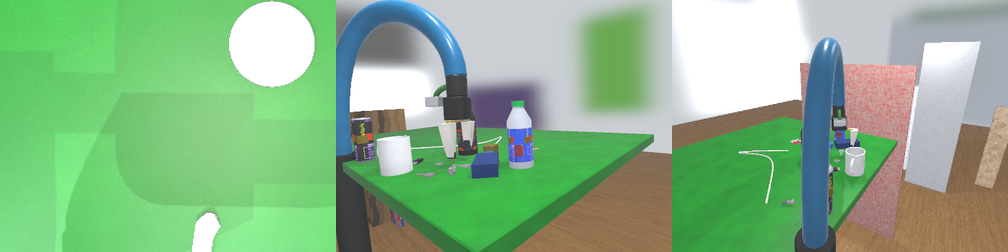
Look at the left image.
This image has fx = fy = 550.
[INFO] dist the point at (97, 246) to the coin located at (271, 44): 7 cm
[INFO] the coin located at (271, 44) distance from lens: 14 cm
[INFO] lens-to-point at (173, 224) distance: 15 cm
[INFO] camera-to-point at (253, 83) distance: 15 cm
